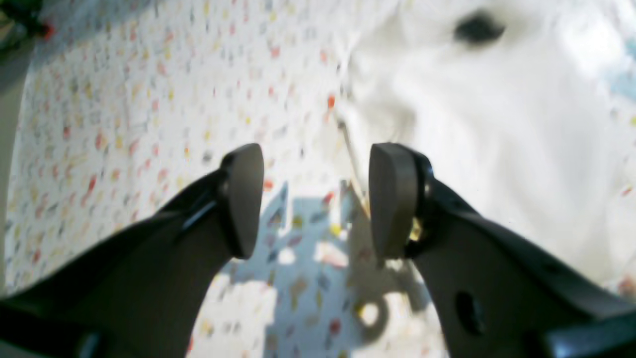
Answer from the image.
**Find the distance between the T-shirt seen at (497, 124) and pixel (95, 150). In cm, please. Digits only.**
46.0

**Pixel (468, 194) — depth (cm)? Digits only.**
22.8

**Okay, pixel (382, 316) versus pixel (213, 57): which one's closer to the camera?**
pixel (382, 316)

